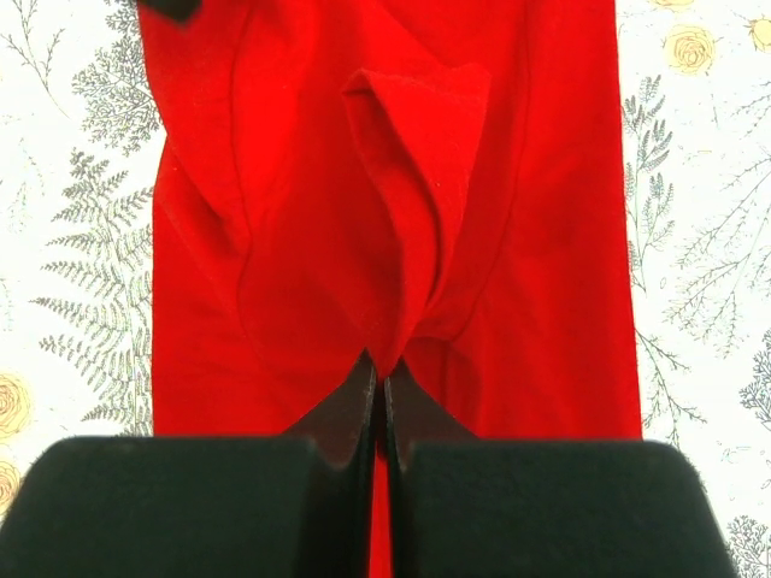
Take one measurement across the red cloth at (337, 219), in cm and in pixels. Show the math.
True span: about 23.1 cm
Endpoints: (154, 219), (624, 219)
Span in the image = 624 - 154 = 470 px
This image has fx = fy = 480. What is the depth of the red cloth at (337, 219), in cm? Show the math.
Depth = focal length * true span / span in the image = 480 * 23.1 / 470 = 23.6 cm
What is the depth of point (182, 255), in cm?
23.3
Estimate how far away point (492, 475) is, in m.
0.032
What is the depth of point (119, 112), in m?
0.244
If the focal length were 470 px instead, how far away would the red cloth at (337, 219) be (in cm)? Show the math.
Depth = focal length * true span / span in the image = 470 * 23.1 / 470 = 23.1 cm
